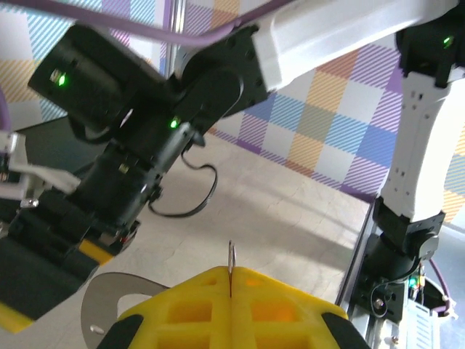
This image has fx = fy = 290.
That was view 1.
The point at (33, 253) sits 18.5 cm from the camera.
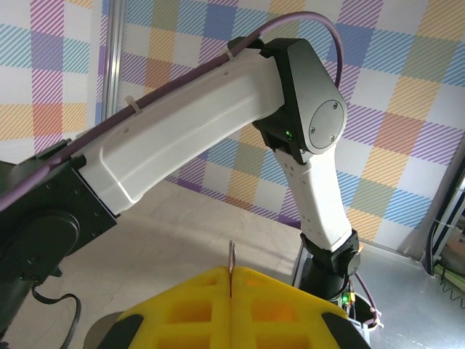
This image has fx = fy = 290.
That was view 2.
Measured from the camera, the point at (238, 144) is 85.4 cm away.
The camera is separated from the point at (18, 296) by 20.2 cm.
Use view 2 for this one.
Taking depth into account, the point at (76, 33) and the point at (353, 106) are 77.8 cm apart.
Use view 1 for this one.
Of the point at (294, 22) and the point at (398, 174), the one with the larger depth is the point at (398, 174).
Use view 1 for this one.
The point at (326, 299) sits 42.0 cm from the camera.
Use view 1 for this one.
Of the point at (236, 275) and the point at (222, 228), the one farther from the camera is the point at (222, 228).
